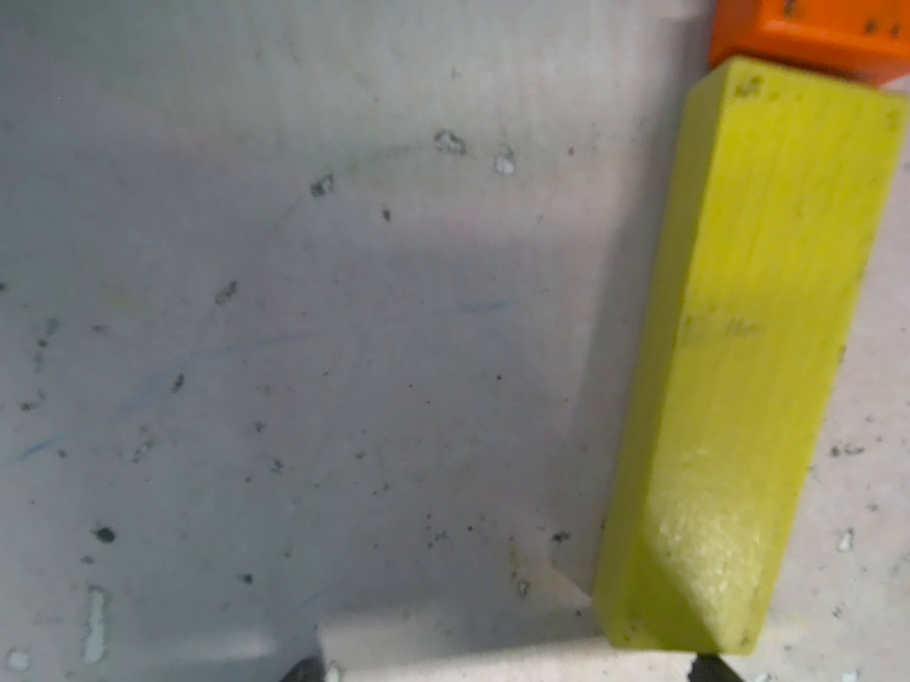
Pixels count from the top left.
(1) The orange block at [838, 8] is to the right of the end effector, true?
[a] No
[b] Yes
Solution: b
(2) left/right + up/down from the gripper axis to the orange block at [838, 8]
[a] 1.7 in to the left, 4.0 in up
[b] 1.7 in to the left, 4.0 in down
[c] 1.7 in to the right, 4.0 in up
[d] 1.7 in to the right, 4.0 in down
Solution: c
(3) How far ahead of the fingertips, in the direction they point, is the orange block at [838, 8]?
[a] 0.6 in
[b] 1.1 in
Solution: a
